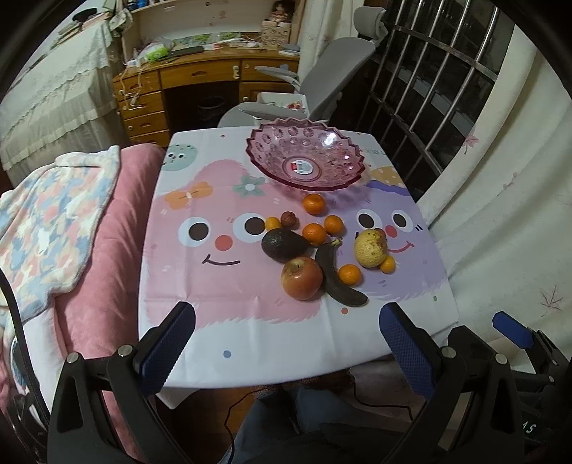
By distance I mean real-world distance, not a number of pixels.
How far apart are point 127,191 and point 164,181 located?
27.4 cm

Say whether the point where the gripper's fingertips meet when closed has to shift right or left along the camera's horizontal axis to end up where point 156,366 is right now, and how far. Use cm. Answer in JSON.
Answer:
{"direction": "left", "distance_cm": 5.3}

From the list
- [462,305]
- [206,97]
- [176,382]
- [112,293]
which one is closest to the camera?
[176,382]

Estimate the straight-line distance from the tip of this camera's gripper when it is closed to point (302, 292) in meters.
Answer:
0.214

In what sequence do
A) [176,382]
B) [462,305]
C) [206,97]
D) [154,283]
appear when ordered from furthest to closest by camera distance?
[206,97], [462,305], [154,283], [176,382]

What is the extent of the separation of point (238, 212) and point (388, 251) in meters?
0.329

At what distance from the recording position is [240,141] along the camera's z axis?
55.5cm

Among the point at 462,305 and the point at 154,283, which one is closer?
the point at 154,283

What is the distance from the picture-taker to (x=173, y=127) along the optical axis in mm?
1263

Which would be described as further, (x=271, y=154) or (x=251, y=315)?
(x=271, y=154)

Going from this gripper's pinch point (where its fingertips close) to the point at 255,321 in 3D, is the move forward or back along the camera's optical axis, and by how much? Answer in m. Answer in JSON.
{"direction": "forward", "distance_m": 0.211}

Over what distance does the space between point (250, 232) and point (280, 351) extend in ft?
0.740

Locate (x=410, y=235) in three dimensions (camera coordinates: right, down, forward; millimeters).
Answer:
(305, -18, 472)

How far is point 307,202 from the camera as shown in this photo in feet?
1.442

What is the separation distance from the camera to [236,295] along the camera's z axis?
1.177ft

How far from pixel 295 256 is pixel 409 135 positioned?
66.3 centimetres

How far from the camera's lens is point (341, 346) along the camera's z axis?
1.101 ft

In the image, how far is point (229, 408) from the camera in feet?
2.531

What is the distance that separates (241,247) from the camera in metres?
0.403

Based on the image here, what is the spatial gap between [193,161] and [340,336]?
20.29 inches

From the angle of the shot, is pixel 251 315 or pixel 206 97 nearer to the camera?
pixel 251 315

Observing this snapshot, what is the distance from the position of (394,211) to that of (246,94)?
1.157 metres

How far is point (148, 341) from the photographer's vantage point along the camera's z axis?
73 mm

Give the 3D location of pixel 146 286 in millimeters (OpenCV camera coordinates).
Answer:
(-254, 81, 339)

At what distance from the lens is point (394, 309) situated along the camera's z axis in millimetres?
97

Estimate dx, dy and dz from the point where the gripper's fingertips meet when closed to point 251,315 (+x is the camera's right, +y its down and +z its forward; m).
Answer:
(-0.055, 0.086, 0.214)

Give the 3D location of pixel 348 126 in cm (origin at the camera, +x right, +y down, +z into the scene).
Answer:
(36.2, -65.7, 109.3)
